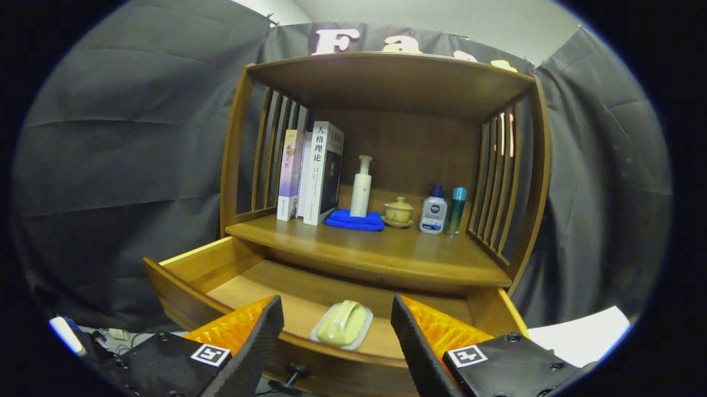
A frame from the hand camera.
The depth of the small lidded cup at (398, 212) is 55.7 centimetres.
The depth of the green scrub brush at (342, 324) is 26.1 centimetres.
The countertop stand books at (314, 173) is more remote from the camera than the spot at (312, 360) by 34.7 centimetres.
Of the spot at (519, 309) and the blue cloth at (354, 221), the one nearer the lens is the blue cloth at (354, 221).
